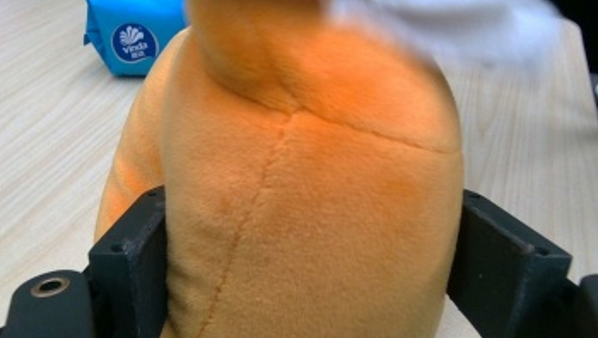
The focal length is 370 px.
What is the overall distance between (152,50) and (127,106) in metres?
0.045

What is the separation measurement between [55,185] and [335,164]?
212mm

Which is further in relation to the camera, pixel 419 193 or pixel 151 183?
pixel 151 183

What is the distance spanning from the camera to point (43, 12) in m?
0.387

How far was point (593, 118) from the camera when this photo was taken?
9.90 inches

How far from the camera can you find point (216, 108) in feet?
0.204

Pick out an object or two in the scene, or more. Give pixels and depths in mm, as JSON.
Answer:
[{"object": "plump orange plush toy", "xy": [289, 200], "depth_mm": 59}]

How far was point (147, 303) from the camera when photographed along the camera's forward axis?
0.214ft

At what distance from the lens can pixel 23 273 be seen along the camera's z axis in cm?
16.8

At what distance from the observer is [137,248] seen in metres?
0.062

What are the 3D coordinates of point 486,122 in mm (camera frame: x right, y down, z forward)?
(121, -30, 250)

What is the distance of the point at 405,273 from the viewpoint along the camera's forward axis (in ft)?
0.210

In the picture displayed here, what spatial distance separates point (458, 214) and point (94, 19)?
279 mm

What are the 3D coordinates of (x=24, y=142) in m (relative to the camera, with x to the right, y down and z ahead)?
(-0.184, -0.018, 0.236)

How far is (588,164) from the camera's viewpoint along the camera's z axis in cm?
22.2

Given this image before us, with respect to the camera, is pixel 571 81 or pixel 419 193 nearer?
pixel 419 193

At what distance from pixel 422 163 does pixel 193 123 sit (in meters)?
0.039

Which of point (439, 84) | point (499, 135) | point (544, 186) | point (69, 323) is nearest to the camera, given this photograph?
point (69, 323)
